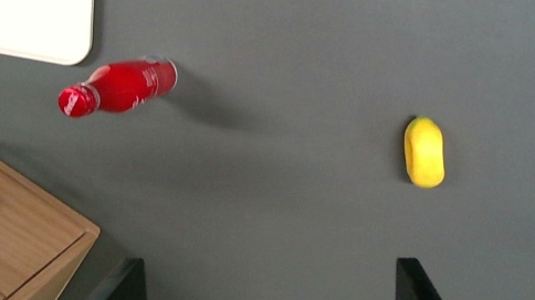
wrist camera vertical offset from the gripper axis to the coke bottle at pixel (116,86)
Up by 5.3 cm

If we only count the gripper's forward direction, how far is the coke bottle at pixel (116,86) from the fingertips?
Around 26.6 cm

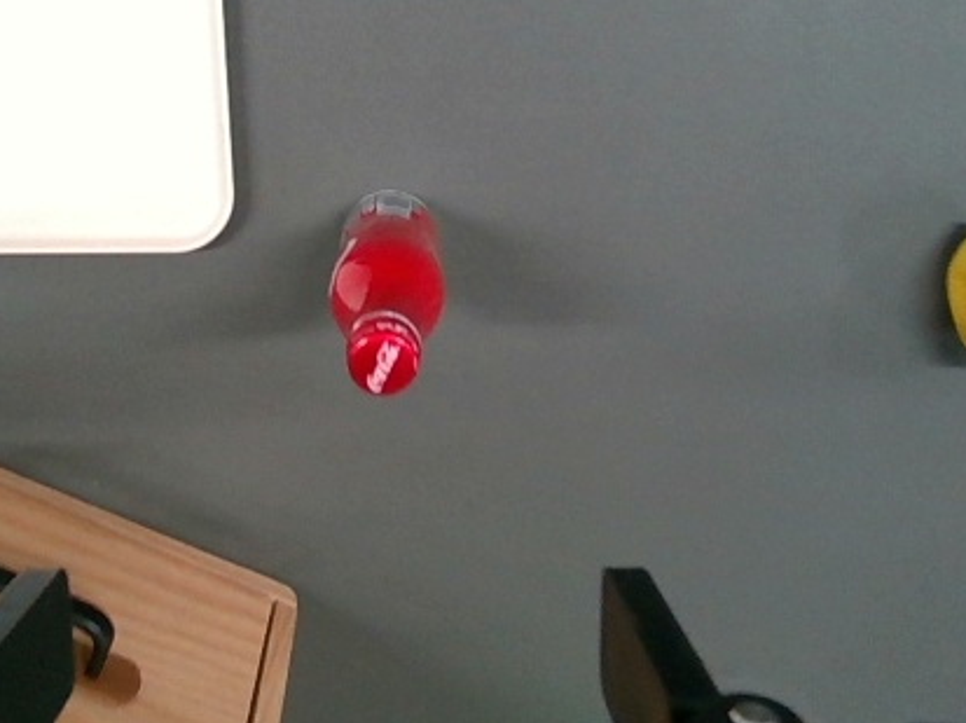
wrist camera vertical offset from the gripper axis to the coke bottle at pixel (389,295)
Up by 1.7 cm

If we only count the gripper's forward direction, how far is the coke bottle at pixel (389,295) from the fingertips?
Around 22.3 cm

